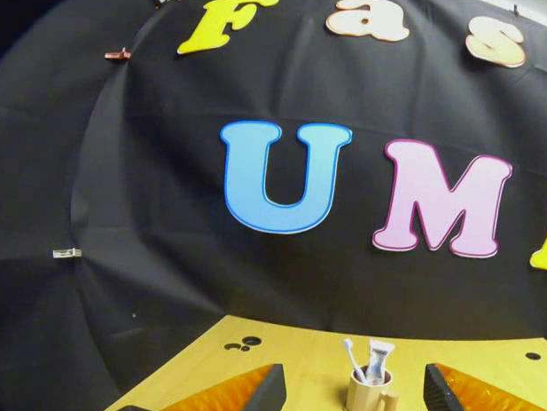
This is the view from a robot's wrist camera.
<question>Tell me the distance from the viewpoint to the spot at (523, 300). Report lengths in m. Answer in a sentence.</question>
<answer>It's about 0.556 m away.</answer>
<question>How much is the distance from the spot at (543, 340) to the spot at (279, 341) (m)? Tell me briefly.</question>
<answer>Best guess: 0.895 m.</answer>
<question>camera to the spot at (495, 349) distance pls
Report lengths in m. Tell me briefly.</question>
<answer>Somewhere near 0.537 m.</answer>
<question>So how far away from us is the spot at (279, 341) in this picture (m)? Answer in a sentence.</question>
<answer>The camera is 0.687 m from the spot at (279, 341).</answer>
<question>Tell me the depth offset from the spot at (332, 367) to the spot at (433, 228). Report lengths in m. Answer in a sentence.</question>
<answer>The spot at (433, 228) is farther by 0.086 m.</answer>
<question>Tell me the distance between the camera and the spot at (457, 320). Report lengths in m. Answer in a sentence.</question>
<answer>The spot at (457, 320) sits about 0.630 m away.</answer>
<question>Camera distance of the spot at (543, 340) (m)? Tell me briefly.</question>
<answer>Roughly 0.510 m.</answer>
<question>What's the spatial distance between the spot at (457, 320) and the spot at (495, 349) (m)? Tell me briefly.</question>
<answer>Just about 0.170 m.</answer>
